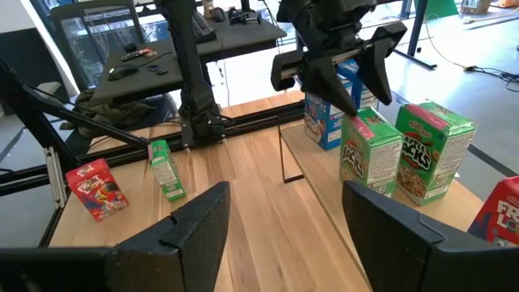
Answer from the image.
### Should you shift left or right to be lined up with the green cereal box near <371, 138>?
right

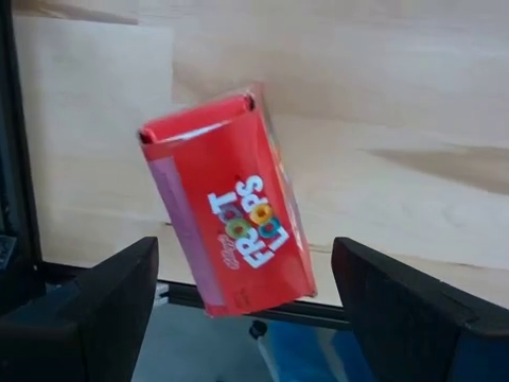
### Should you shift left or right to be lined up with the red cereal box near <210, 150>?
left

